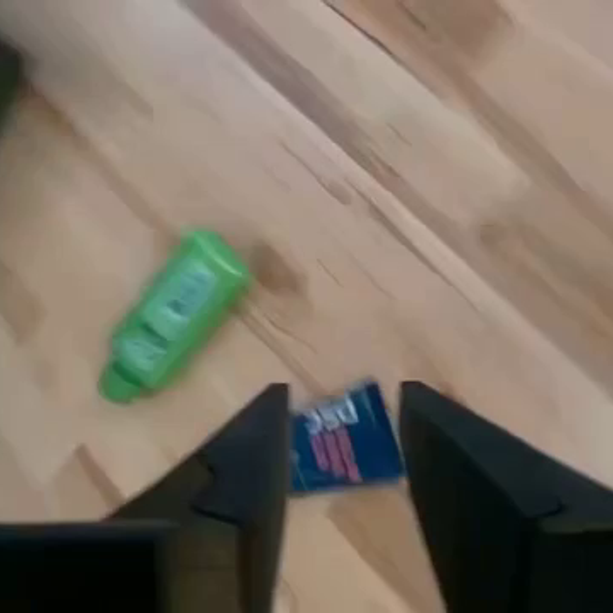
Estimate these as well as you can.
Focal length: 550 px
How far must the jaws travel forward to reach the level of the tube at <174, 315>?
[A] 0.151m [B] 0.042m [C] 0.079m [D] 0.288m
[A] 0.151m
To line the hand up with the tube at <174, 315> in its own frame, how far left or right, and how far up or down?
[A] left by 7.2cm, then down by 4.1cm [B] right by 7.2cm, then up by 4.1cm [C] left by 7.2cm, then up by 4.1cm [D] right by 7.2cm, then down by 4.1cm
[A] left by 7.2cm, then down by 4.1cm
